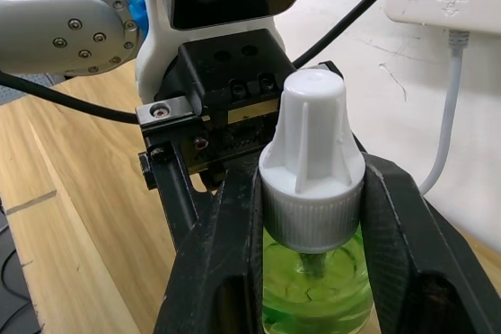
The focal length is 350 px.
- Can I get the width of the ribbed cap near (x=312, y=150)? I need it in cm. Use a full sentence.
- The span of the ribbed cap near (x=312, y=150) from edge to edge is 2.4 cm.
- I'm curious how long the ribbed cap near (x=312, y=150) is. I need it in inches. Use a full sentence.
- The overall length of the ribbed cap near (x=312, y=150) works out to 1.7 in.
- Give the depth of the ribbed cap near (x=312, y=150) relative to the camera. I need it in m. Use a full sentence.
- From where the picture was taken, the ribbed cap near (x=312, y=150) is about 0.076 m away.
